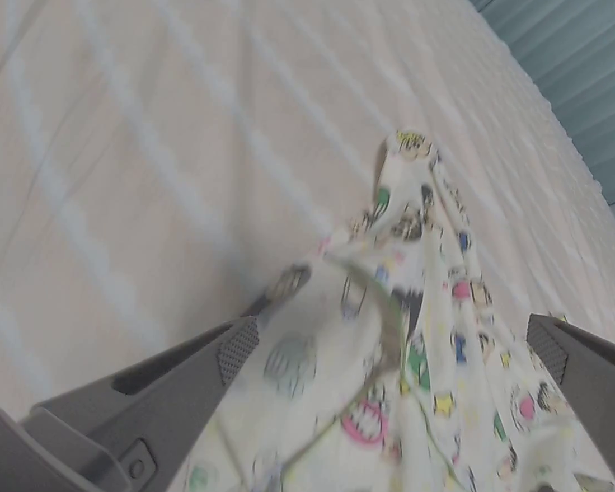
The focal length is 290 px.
Question: please estimate depth for the spot at (498, 222)
[millimeters] Roughly is fine. Leave out the unit.
Answer: 353

Question: please estimate depth for the spot at (491, 100)
[millimeters] Roughly is fine. Leave out the unit.
Answer: 468

Question: please estimate depth for the spot at (578, 282)
[millimeters] Roughly is fine. Leave out the unit.
Answer: 433

Question: please estimate depth for the spot at (390, 378)
[millimeters] Roughly is fine. Leave out the unit.
Answer: 221

Question: please estimate depth for the spot at (417, 407)
[millimeters] Roughly is fine. Leave out the unit.
Answer: 226

Question: please estimate depth for the spot at (588, 76)
[millimeters] Roughly is fine. Leave out the unit.
Answer: 684

